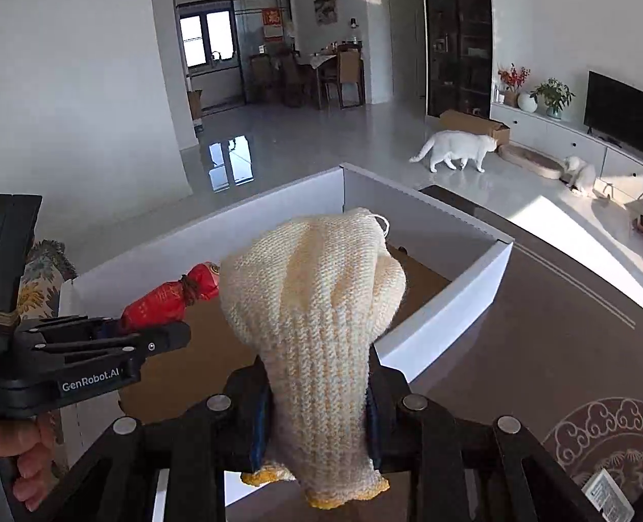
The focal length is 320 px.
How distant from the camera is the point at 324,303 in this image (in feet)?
0.296

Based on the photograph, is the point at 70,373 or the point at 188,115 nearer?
the point at 70,373

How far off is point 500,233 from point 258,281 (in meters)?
0.321

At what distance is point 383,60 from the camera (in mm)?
3889

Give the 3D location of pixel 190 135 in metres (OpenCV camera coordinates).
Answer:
(-1.469, -1.423, 3.125)

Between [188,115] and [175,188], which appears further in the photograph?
[188,115]

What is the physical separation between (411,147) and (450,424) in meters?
2.842

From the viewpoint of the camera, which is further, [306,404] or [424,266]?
[424,266]

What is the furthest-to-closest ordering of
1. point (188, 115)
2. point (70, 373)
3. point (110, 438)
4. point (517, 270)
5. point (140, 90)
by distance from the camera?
point (188, 115) > point (140, 90) > point (517, 270) > point (70, 373) > point (110, 438)

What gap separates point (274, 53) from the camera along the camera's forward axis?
14.950ft

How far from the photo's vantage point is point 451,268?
1.314 ft

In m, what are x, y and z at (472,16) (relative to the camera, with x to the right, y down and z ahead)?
(1.503, -2.401, 2.113)

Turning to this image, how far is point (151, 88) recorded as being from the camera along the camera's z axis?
1.508 m

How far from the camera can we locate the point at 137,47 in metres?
1.295

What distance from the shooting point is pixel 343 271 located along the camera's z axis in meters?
0.096

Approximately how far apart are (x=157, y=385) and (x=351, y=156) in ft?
8.116

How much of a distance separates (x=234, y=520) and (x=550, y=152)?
10.086 feet

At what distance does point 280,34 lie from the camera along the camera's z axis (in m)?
4.466

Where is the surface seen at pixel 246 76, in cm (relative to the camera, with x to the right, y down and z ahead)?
(-125.7, -315.9, 459.9)

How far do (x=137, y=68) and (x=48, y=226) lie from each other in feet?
3.804

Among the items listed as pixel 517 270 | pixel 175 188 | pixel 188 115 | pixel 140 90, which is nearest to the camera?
pixel 517 270

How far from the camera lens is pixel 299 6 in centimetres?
416.0

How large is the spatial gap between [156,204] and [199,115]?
2314 mm
